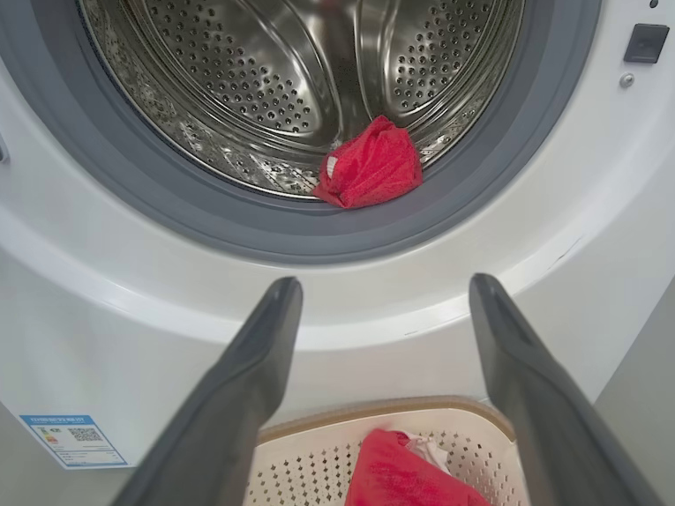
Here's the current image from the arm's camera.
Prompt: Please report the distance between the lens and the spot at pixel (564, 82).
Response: 23.3 cm

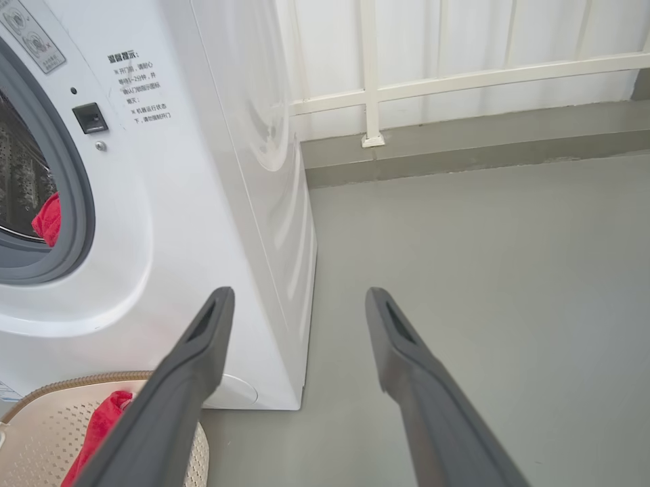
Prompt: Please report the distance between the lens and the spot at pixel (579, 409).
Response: 45.4 cm

